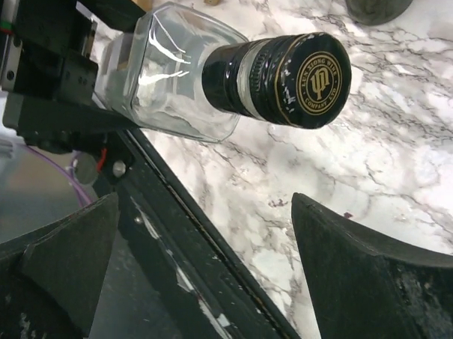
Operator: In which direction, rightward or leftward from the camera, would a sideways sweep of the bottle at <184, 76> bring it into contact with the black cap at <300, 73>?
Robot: rightward
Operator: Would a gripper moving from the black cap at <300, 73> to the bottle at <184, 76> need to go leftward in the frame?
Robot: yes
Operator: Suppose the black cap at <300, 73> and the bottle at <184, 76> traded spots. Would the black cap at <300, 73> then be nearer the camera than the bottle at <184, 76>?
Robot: no
